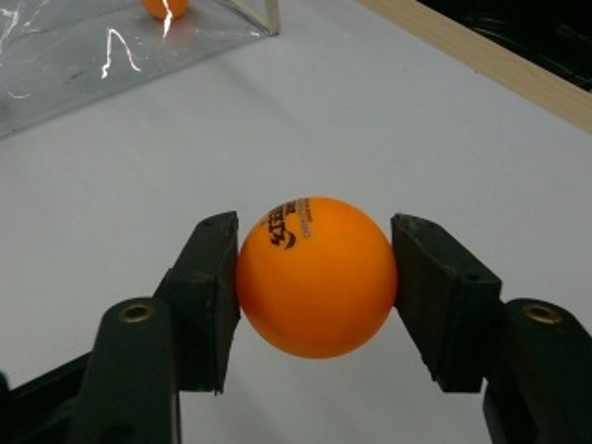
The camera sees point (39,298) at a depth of 18.2cm.
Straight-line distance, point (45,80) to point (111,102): 5.5cm.
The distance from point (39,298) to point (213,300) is 15.4cm.
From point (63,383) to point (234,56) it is 29.6cm.
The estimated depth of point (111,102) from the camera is 26.8cm.
